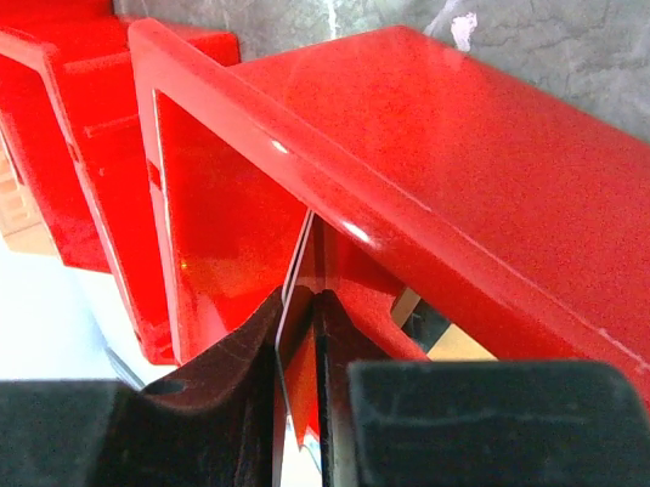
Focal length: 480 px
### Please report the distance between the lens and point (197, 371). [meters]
Approximately 0.083 m.

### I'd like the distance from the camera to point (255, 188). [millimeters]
It's 135 mm away.

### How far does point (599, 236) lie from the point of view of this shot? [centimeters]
It's about 7.6 cm away.

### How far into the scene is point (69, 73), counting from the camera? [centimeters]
It's 15.1 cm away.

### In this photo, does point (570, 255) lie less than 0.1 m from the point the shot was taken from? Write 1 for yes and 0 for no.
1

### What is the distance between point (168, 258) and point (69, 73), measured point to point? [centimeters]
7.1 cm

